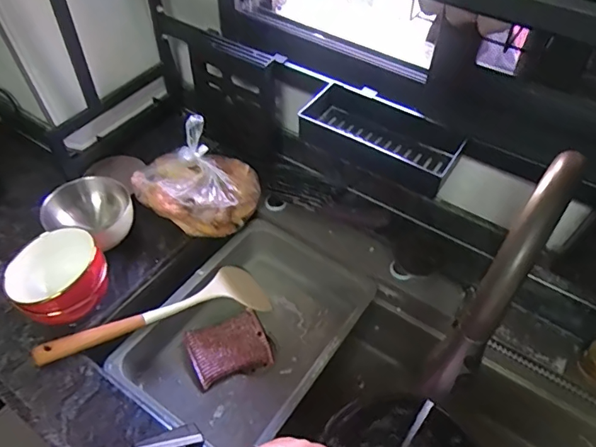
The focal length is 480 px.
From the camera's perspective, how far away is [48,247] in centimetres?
66.1

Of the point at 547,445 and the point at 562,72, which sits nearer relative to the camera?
the point at 562,72

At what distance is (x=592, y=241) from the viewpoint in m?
0.577

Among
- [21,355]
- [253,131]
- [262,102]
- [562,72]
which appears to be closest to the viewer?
[562,72]

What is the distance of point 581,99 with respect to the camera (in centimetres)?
58.2

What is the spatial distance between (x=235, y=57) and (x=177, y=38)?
0.805ft

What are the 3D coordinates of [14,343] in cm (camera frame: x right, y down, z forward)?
(-39.1, 16.5, 66.6)

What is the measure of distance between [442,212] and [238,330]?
383 mm

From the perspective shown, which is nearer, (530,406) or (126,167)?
(530,406)

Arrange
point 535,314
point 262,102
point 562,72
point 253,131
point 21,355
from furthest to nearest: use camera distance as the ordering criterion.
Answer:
point 253,131, point 262,102, point 535,314, point 21,355, point 562,72

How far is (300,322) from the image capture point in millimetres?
801

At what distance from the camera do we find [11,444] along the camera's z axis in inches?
38.73

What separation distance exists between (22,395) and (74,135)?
1.478 feet

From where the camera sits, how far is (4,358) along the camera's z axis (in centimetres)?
65.1

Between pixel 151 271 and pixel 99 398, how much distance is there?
20.0 centimetres

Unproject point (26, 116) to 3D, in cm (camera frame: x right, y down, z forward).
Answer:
(-58.6, -23.1, 104.3)

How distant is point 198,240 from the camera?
79.3cm

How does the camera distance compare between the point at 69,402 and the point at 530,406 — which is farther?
the point at 530,406

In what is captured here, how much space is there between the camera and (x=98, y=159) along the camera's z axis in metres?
0.918

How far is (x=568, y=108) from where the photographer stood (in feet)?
1.958

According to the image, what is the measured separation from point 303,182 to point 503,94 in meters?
0.386

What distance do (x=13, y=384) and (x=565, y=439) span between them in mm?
787

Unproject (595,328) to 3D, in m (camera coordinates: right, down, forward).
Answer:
(0.428, 0.152, 0.696)
